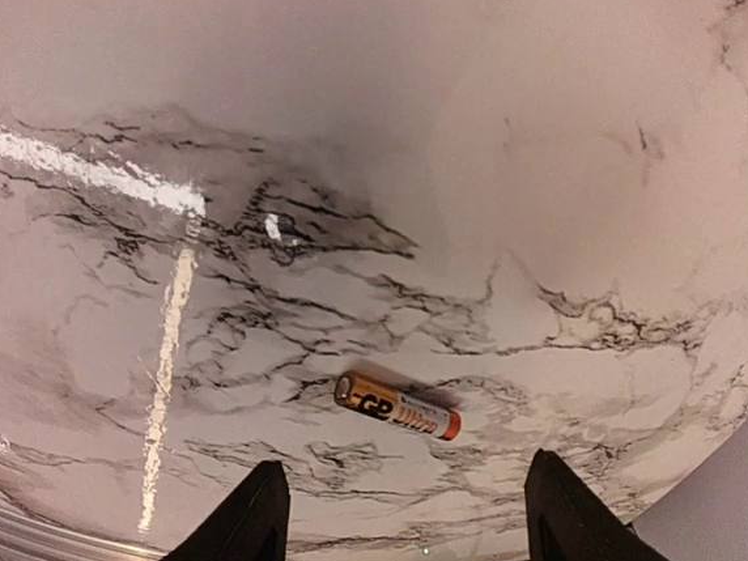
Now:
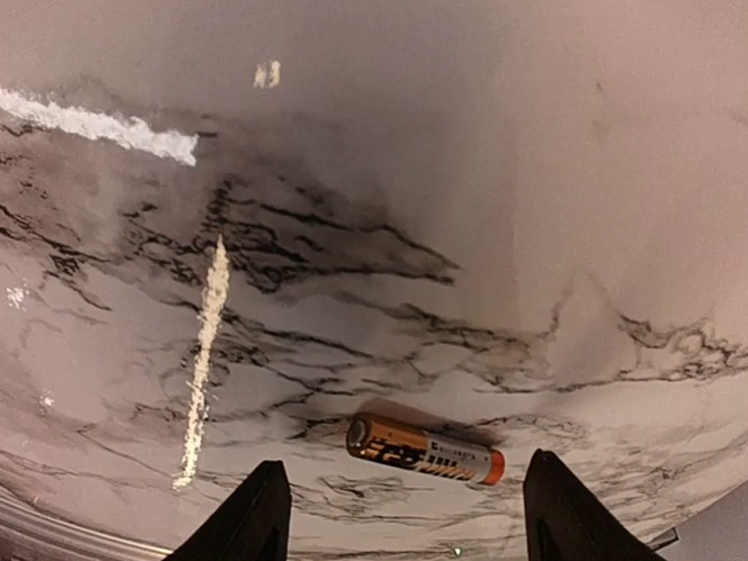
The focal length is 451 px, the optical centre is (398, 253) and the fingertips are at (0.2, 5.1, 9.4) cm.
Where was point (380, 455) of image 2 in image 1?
[362, 403]
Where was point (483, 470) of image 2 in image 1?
[442, 424]
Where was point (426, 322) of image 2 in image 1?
[395, 289]
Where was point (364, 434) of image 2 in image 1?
[348, 388]
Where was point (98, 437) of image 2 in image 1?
[115, 414]
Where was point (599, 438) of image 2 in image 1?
[539, 405]
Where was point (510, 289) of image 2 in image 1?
[454, 263]
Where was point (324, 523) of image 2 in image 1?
[308, 501]
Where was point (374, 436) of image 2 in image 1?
[356, 391]
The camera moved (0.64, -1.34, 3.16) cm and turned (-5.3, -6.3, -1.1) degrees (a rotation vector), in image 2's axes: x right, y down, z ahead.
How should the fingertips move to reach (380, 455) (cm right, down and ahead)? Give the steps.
Match in image 1: (362, 403)
Lens distortion: small
Without the rotation = (362, 403) rotated by (5.3, 6.3, 1.1) degrees = (410, 357)
Disparity in y = 357 - 455 = -98 px
Pixels from centre = 357 - 253 = 104 px
Depth = (focal length · move down - pixels from centre · move ahead) / disparity = (451 · (-1.34) - 104 · 3.16) / (-98) = (-604.34 - 328.64) / (-98) = -932.98 / (-98) = 9.5 cm
Right of the camera ≈ -0.4 cm
Down from the camera ≈ 4.6 cm
From the fingertips = (right, down, depth) - fingertips = (-0.4, 4.6, 9.5) - (0.2, 5.1, 9.4) = (-0.6, -0.5, 0.1) cm
If I closed now, would that point be between the fingertips? yes
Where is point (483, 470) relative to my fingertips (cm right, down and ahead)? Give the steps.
Match in image 1: (442, 424)
Lens distortion: too large to triangulate
Depth ≈ 10.3 cm
Right of the camera ≈ 2.1 cm
Down from the camera ≈ 5.4 cm
From the fingertips = (right, down, depth) - fingertips = (2.1, 5.4, 10.3) - (0.2, 5.1, 9.4) = (1.9, 0.3, 0.9) cm
If I closed now, would that point be between the fingertips? maybe
